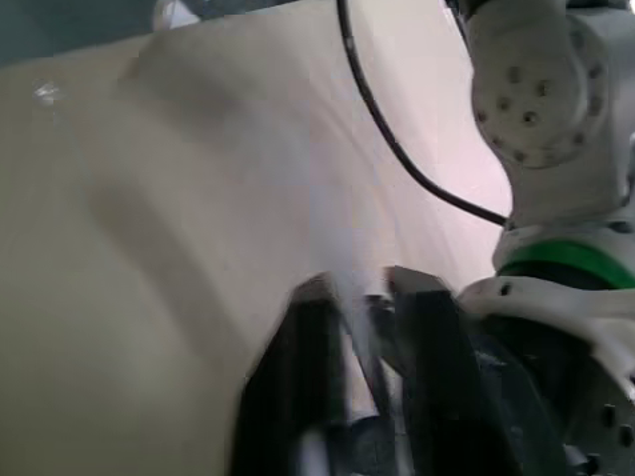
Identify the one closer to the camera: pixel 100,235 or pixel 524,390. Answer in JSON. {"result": "pixel 524,390"}
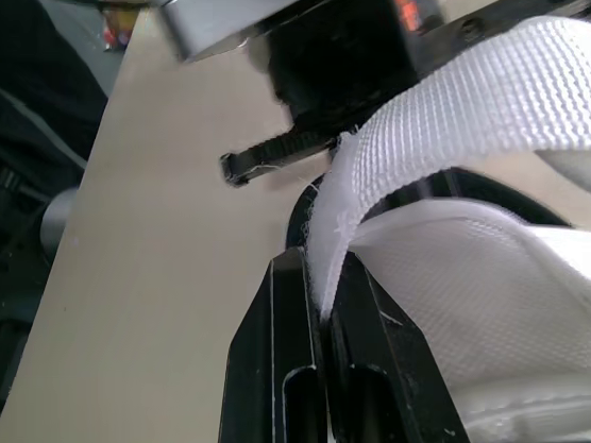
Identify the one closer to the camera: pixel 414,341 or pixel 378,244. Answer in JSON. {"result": "pixel 414,341"}
